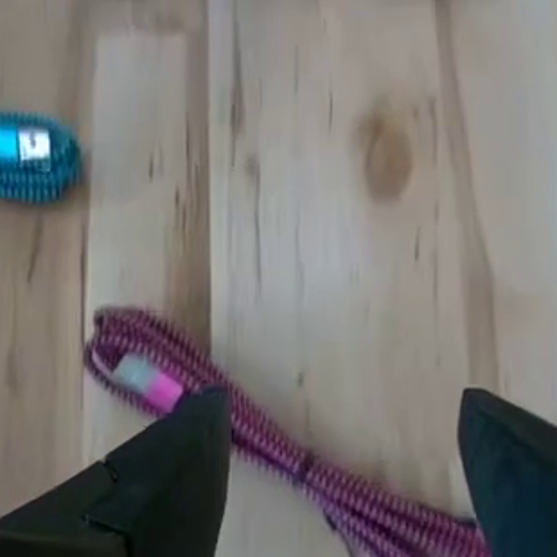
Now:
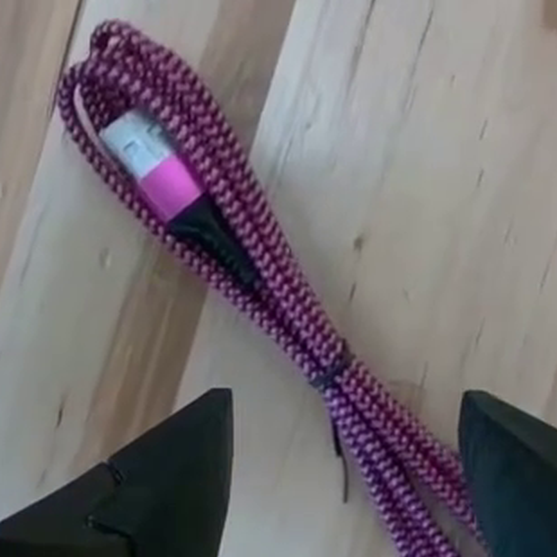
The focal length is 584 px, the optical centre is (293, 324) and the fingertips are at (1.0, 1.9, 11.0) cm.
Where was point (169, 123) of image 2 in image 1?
[150, 355]
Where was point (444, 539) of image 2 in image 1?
out of view
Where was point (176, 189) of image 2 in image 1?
[167, 391]
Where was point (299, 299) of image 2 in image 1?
[264, 435]
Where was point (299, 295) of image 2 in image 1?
[263, 432]
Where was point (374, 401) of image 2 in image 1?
[344, 487]
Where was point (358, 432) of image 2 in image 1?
[340, 512]
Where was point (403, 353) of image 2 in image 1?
[355, 442]
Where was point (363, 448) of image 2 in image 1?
[349, 523]
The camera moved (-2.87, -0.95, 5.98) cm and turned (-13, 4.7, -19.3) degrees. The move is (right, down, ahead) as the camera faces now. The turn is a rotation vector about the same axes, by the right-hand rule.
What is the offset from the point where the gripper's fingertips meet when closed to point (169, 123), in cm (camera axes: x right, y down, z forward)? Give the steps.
In image 1: (150, 355)
Lens distortion: small
Without the rotation = (150, 355) rotated by (13, -4.7, 19.3) degrees = (115, 163)
Parallax in x = 115 - 169 = -54 px
Pixels from centre = 115 - 293 = -178 px
Depth = (focal length × move right - pixels from centre × move ahead) / parallax = (584 × (-2.87) - (-178) × 5.98) / (-54) = (-1676.08 - (-1064.44)) / (-54) = -611.64 / (-54) = 11.3 cm
Right of the camera = (x - centre x) × depth / focal length = (169 - 293) × 11.3 / 584 = -2.4 cm
Down from the camera = (y - centre y) × depth / focal length = (123 - 324) × 11.3 / 584 = -3.9 cm
From the fingertips = (right, down, depth) - fingertips = (-2.4, -3.9, 11.3) - (1.0, 1.9, 11.0) = (-3.4, -5.8, 0.3) cm
Is that point where the fingertips would close? no
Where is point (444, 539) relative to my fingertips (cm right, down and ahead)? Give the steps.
In image 1: out of view, so can't triangulate
Depth by eye ≈ 13.3 cm
Right of the camera = (x - centre x) × depth / focal length = (444 - 293) × 13.3 / 584 = 3.4 cm
Down from the camera = (y - centre y) × depth / focal length = (539 - 324) × 13.3 / 584 = 4.9 cm
From the fingertips = (right, down, depth) - fingertips = (3.4, 4.9, 13.3) - (1.0, 1.9, 11.0) = (2.4, 3.0, 2.3) cm
Is that point where the fingertips would close? no
